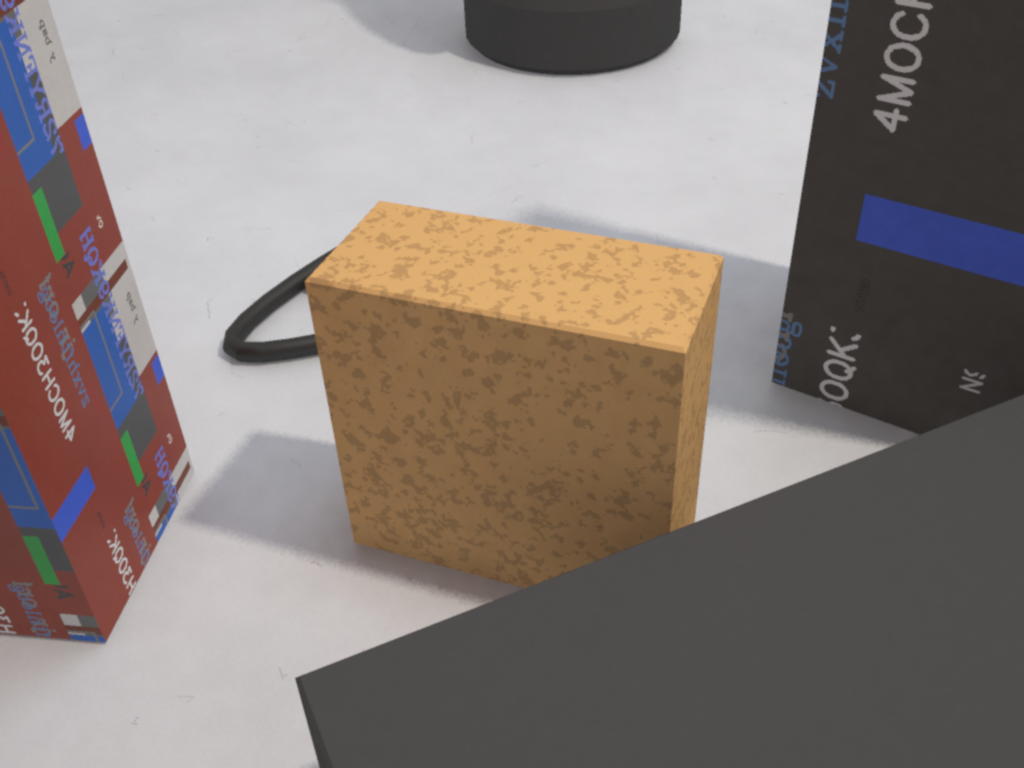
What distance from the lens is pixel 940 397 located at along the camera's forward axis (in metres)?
0.28

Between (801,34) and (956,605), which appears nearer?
(956,605)

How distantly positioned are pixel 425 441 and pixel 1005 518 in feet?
0.39

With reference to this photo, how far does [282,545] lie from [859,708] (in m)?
0.15

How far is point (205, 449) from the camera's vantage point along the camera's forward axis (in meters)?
0.30

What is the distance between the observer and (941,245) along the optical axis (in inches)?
10.09

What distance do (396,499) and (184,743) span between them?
7.0 centimetres

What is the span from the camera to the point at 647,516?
0.22 m

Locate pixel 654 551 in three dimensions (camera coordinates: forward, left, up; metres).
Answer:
(0.198, -0.027, -0.032)

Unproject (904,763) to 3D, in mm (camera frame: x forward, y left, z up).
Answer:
(162, -61, -59)

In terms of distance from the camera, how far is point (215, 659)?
0.788ft

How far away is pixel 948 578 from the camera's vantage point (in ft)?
0.62

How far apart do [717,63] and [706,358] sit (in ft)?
1.03

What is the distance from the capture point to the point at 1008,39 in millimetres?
222

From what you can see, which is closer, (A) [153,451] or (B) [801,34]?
(A) [153,451]

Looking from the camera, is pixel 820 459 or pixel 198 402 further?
pixel 198 402

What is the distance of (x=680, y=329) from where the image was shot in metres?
0.20

